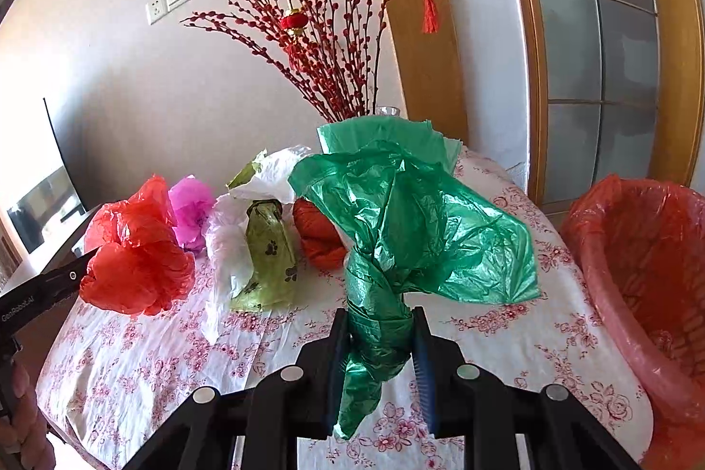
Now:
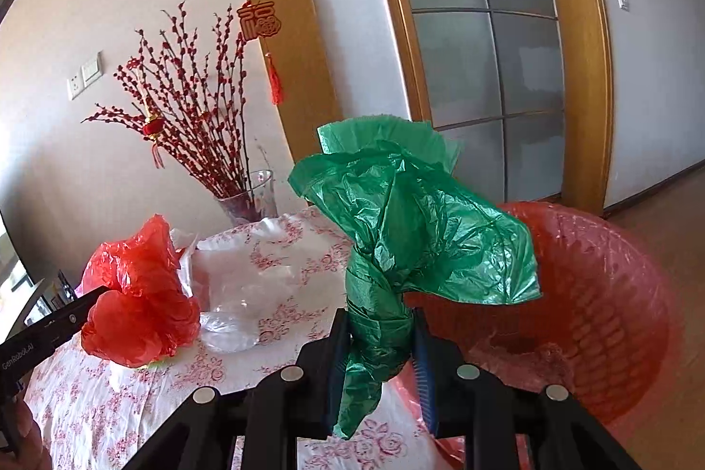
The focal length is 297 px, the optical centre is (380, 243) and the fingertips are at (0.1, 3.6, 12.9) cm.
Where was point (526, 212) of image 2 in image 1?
[661, 191]
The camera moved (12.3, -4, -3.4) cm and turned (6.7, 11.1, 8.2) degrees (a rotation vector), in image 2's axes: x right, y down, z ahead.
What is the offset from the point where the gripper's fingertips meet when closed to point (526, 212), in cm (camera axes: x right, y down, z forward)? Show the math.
Same point in image 1: (661, 191)
Lens distortion: too large to triangulate
Depth by eye ≈ 31.6 cm
Right of the camera ≈ 17.1 cm
Down from the camera ≈ -3.5 cm
Offset = (right, down, depth) − fingertips = (17.1, -3.5, 31.6) − (0.1, 3.6, 12.9) = (17.0, -7.1, 18.7) cm
Between the fingers? no
